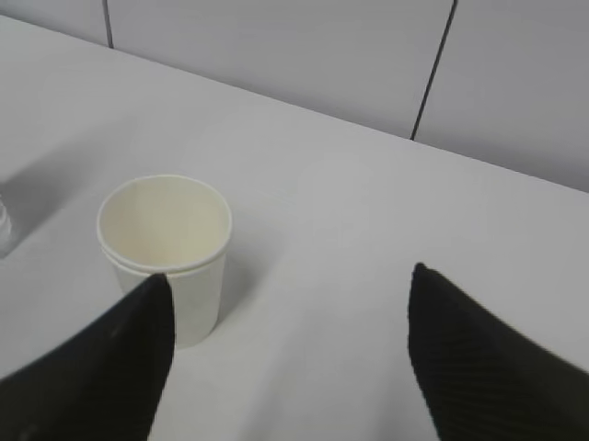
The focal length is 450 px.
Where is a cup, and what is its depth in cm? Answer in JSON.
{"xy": [167, 224], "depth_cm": 28.2}
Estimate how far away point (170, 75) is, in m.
0.558
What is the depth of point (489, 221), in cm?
40.6
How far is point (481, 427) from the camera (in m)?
0.081
